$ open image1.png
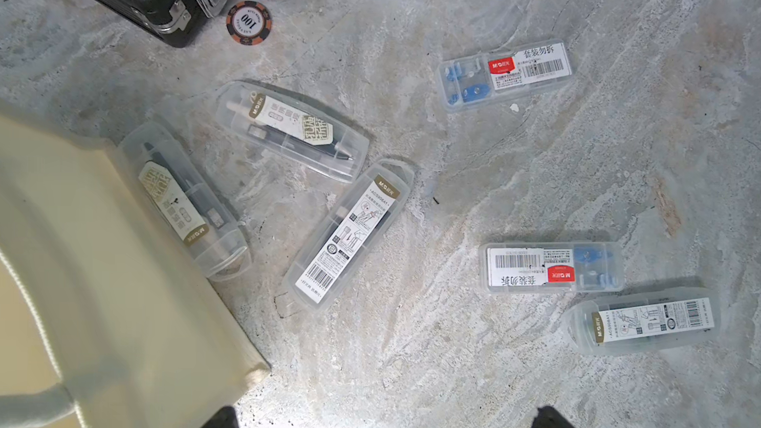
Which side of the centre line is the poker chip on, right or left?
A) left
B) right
A
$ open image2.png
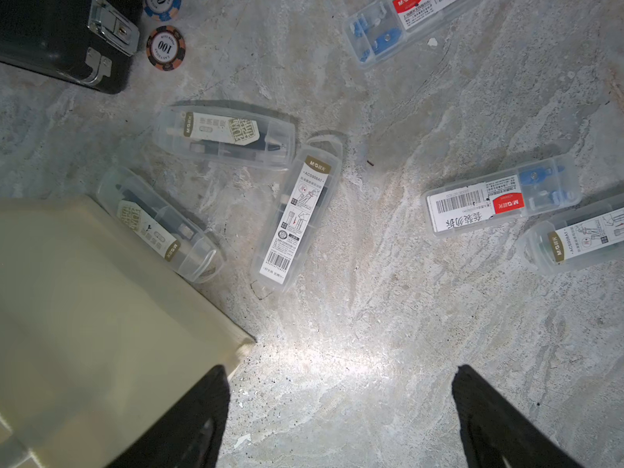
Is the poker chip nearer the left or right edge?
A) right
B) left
B
